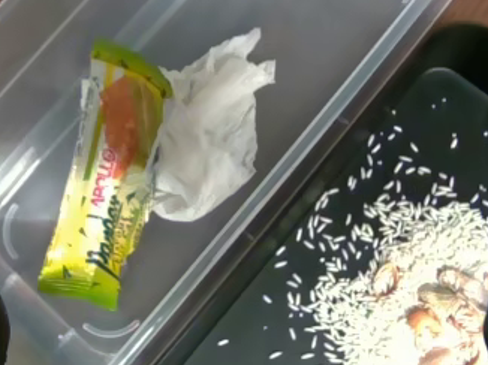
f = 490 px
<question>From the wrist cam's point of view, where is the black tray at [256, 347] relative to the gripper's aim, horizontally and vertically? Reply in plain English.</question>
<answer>For a straight-on approach to the black tray, shift the end effector 0.010 m right and 0.132 m down.</answer>
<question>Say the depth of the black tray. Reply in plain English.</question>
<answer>From where the picture was taken, the black tray is about 0.258 m away.</answer>
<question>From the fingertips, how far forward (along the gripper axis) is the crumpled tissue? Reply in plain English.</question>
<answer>Looking down the gripper's axis, the fingertips are behind the crumpled tissue by 0.164 m.</answer>
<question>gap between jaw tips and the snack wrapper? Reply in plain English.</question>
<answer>Right now, the snack wrapper is 0.158 m from the gripper tips.</answer>
